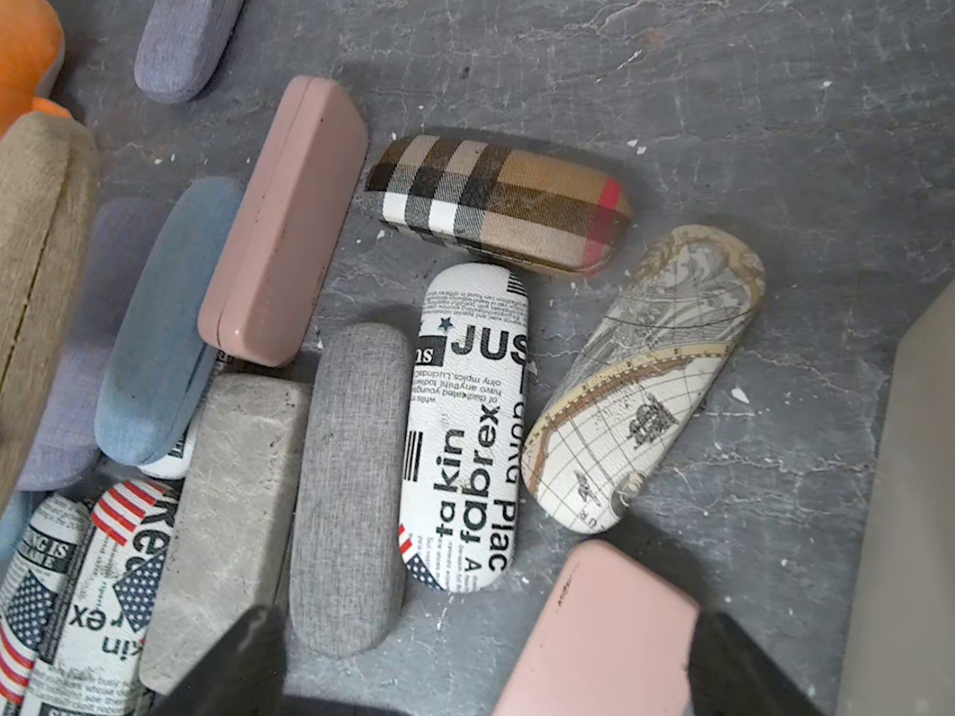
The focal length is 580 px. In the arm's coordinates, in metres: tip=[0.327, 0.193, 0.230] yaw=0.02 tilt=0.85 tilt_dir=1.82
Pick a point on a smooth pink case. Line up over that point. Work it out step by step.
Smooth pink case: pixel (580, 672)
Going straight down, the gripper lands at: (600, 573)
Gap right in the picture ≈ -0.011 m
Gap up in the picture ≈ -0.037 m
Picture right, in the arm's axes = (cos(yaw), sin(yaw)) = (cos(0.02), sin(0.02)) = (1.000, 0.020)
Picture up, in the arm's axes = (-sin(yaw), cos(yaw)) = (-0.020, 1.000)
Move = gap right * picture right + gap up * picture up = -0.011 * (1.000, 0.020) + (-0.037) * (-0.020, 1.000) = (-0.010, -0.037) m
Goal = tip + move = (0.327, 0.193) + (-0.010, -0.037) = (0.317, 0.156) m
Length of the move = sqrt((-0.010)^2 + (-0.037)^2) = 0.038 m
Lined up before the move (within 0.02 m)? 0.038 >= 0.02, so no
